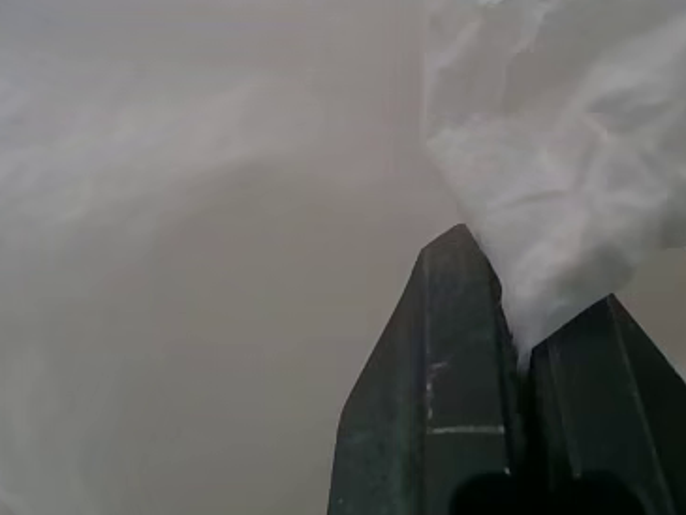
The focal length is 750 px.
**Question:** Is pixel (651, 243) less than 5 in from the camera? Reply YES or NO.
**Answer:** YES

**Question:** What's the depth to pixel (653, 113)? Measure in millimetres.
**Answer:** I'd estimate 70 mm.

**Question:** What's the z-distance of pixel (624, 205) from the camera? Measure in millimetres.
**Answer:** I'd estimate 67 mm.

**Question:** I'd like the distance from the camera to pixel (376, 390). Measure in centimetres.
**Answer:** Approximately 6.6 cm.

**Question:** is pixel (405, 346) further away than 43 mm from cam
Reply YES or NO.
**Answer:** YES

